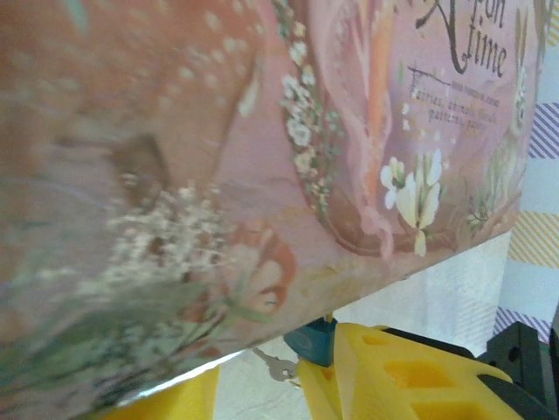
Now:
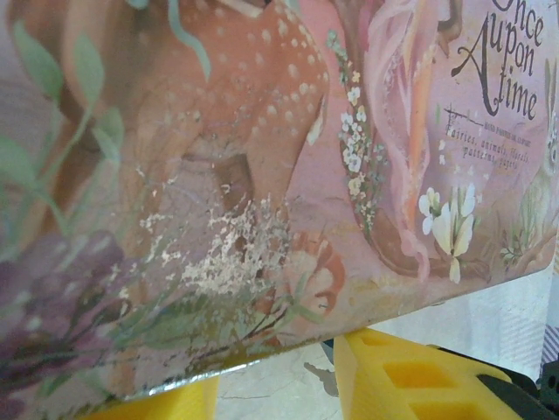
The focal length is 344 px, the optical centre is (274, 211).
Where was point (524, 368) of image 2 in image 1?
[476, 348]
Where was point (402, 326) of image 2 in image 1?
[357, 307]
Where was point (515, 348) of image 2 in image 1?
[469, 329]
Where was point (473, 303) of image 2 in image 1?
[431, 284]
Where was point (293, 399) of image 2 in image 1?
[234, 384]
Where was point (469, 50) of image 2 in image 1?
out of view
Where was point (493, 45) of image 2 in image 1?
out of view
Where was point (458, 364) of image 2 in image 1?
on the gripper
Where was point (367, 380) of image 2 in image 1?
on the gripper
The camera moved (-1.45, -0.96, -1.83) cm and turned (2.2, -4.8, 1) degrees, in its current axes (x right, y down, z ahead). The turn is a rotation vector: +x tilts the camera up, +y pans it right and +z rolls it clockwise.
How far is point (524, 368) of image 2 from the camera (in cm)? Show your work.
In image 1: (476, 348)
Lens distortion: small
With the camera's turn undone = (476, 348) rotated by (-2.2, 4.8, -1) degrees = (523, 368)
Disparity in x = 523 - 524 = -1 px, too small to triangulate
Depth by eye ≈ 48.9 cm
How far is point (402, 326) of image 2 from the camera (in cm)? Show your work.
In image 1: (357, 307)
Lens distortion: small
With the camera's turn undone = (357, 307) rotated by (-2.2, 4.8, -1) degrees = (391, 322)
Disparity in x = 391 - 402 = -11 px
Pixels from centre = 391 - 274 = 117 px
Depth = (focal length · move right - pixels from centre · move ahead) / disparity = (344 · (-1.45) - 117 · (-1.83)) / (-11) = (-498.8 - (-214.11)) / (-11) = -284.69 / (-11) = 25.9 cm
